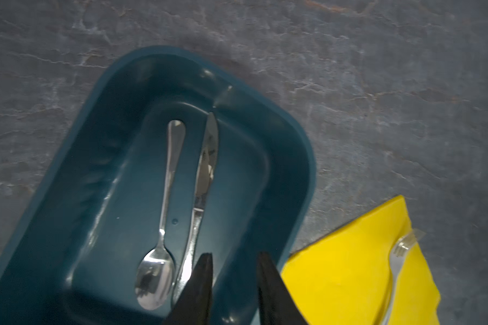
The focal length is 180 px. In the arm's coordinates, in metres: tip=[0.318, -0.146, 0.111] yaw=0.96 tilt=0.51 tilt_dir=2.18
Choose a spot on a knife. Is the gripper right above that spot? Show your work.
Knife: at (210, 140)
Going straight down, the gripper lands at: (210, 213)
Error right in the image ≈ 0.000 m
Error up in the image ≈ 0.071 m
Image right, in the arm's axes = (cos(yaw), sin(yaw)) = (cos(0.96), sin(0.96)) = (0.574, 0.819)
Image up, in the arm's axes = (-sin(yaw), cos(yaw)) = (-0.819, 0.574)
Move = error right × image right + error up × image up = 0.000 × (0.574, 0.819) + 0.071 × (-0.819, 0.574) = (-0.058, 0.041) m
Target = tip + move = (0.318, -0.146) + (-0.058, 0.041) = (0.260, -0.105) m
Distance to move = √((-0.058)² + 0.041²) = 0.071 m
Lined up (within 0.02 m)? 0.071 ≥ 0.02, so no
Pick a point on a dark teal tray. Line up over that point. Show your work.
Dark teal tray: at (84, 237)
Going straight down, the gripper lands at: (210, 213)
Error right in the image ≈ -0.117 m
Error up in the image ≈ -0.015 m
Image right, in the arm's axes = (cos(yaw), sin(yaw)) = (cos(0.96), sin(0.96)) = (0.574, 0.819)
Image up, in the arm's axes = (-sin(yaw), cos(yaw)) = (-0.819, 0.574)
Move = error right × image right + error up × image up = -0.117 × (0.574, 0.819) + (-0.015) × (-0.819, 0.574) = (-0.055, -0.104) m
Target = tip + move = (0.318, -0.146) + (-0.055, -0.104) = (0.263, -0.250) m
Distance to move = √((-0.055)² + (-0.104)²) = 0.118 m
Already lined up (within 0.02 m)? 0.118 ≥ 0.02, so no
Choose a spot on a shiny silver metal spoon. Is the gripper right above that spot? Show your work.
Shiny silver metal spoon: at (156, 269)
Going straight down, the gripper lands at: (210, 213)
Error right in the image ≈ -0.054 m
Error up in the image ≈ -0.049 m
Image right, in the arm's axes = (cos(yaw), sin(yaw)) = (cos(0.96), sin(0.96)) = (0.574, 0.819)
Image up, in the arm's axes = (-sin(yaw), cos(yaw)) = (-0.819, 0.574)
Move = error right × image right + error up × image up = -0.054 × (0.574, 0.819) + (-0.049) × (-0.819, 0.574) = (0.009, -0.072) m
Target = tip + move = (0.318, -0.146) + (0.009, -0.072) = (0.327, -0.218) m
Distance to move = √(0.009² + (-0.072)²) = 0.073 m
Lined up (within 0.02 m)? 0.073 ≥ 0.02, so no
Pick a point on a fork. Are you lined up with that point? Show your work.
Fork: at (405, 243)
Going straight down, the gripper lands at: (210, 213)
Error right in the image ≈ 0.245 m
Error up in the image ≈ -0.047 m
Image right, in the arm's axes = (cos(yaw), sin(yaw)) = (cos(0.96), sin(0.96)) = (0.574, 0.819)
Image up, in the arm's axes = (-sin(yaw), cos(yaw)) = (-0.819, 0.574)
Move = error right × image right + error up × image up = 0.245 × (0.574, 0.819) + (-0.047) × (-0.819, 0.574) = (0.179, 0.174) m
Target = tip + move = (0.318, -0.146) + (0.179, 0.174) = (0.497, 0.028) m
Distance to move = √(0.179² + 0.174²) = 0.250 m
Lined up (within 0.02 m)? 0.250 ≥ 0.02, so no
